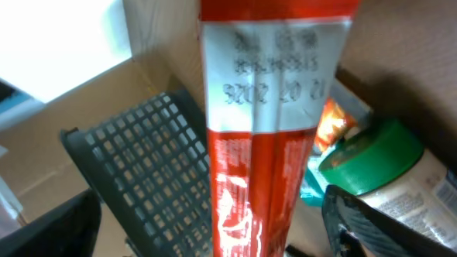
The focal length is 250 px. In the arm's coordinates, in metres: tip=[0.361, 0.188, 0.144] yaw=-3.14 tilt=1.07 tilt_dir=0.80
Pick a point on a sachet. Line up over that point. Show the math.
Sachet: pixel (272, 118)
Where the gripper would land: (430, 27)
Offset right in the picture ~ -0.005 m
Offset up in the picture ~ 0.036 m (measured parallel to the ground, though from here the point appears below the landing spot)
Picture right, in the arm's axes = (cos(yaw), sin(yaw)) = (cos(-3.14), sin(-3.14)) = (-1.000, -0.002)
Picture up, in the arm's axes = (-sin(yaw), cos(yaw)) = (0.002, -1.000)
Move = offset right * picture right + offset up * picture up = -0.005 * (-1.000, -0.002) + 0.036 * (0.002, -1.000) = (0.005, -0.036) m
Goal = tip + move = (0.361, 0.188) + (0.005, -0.036) = (0.366, 0.152) m
Length of the move = sqrt(0.005**2 + (-0.036)**2) = 0.036 m
Already lined up (within 0.02 m)? 0.036 >= 0.02, so no
